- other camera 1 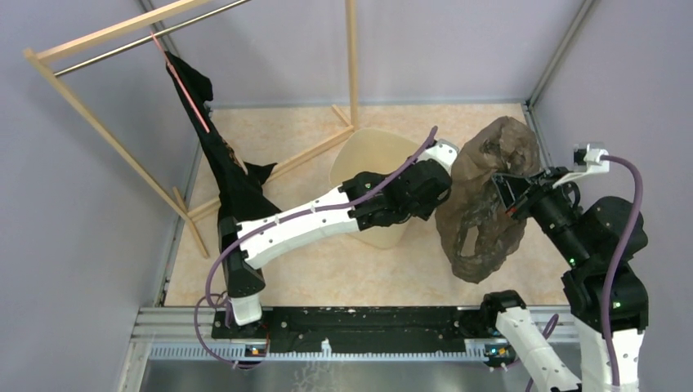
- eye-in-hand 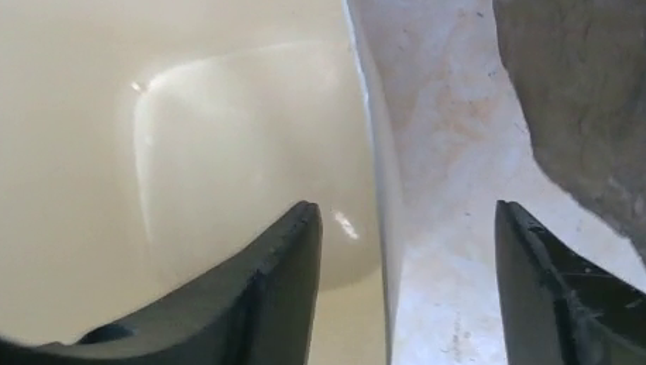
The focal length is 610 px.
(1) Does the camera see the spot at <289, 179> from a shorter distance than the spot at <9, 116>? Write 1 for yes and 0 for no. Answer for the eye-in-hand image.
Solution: 0
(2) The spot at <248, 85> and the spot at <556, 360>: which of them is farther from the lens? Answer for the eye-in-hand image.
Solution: The spot at <248, 85>
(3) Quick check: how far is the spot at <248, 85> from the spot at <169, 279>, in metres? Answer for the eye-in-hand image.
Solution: Approximately 0.132 m
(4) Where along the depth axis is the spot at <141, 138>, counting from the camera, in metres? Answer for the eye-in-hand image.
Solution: Approximately 0.402 m
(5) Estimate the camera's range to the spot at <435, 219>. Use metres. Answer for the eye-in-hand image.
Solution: Approximately 0.398 m
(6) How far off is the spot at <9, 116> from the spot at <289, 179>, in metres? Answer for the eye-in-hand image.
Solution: Approximately 0.165 m
